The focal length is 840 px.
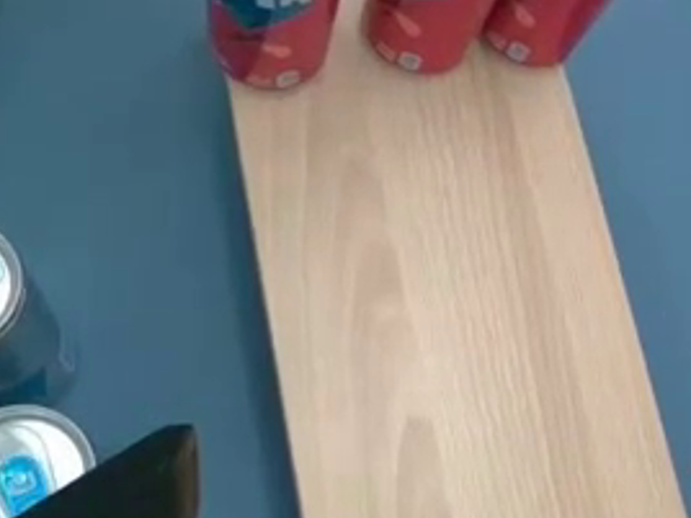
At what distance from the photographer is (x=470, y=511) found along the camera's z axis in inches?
15.57

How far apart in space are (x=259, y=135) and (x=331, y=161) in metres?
0.040

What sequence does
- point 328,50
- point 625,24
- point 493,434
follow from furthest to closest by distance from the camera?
point 625,24 → point 328,50 → point 493,434

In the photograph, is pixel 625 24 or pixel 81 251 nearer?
pixel 81 251

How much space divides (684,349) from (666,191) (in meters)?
0.103

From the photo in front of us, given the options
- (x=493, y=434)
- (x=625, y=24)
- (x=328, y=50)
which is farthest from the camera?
(x=625, y=24)

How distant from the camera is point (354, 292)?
0.425 metres

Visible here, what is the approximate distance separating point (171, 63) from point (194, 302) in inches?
5.76

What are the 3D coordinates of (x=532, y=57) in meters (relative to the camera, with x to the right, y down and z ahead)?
(0.106, -0.112, 0.474)

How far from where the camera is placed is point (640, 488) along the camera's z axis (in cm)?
41.2

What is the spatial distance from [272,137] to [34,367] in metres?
0.168

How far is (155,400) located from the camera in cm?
43.4

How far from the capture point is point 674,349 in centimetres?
49.1

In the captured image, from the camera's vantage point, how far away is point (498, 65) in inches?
19.08

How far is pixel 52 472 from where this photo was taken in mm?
292

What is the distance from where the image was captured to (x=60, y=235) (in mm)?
457

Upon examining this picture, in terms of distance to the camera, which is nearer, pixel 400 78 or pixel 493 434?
pixel 493 434

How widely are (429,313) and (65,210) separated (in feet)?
0.671

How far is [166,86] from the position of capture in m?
0.496

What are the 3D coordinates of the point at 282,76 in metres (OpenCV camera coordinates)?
(-0.032, -0.094, 0.443)

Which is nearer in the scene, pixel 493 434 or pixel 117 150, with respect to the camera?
pixel 493 434

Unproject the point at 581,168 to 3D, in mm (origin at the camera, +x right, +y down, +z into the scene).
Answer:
(134, -51, 471)

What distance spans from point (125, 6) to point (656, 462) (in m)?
0.395
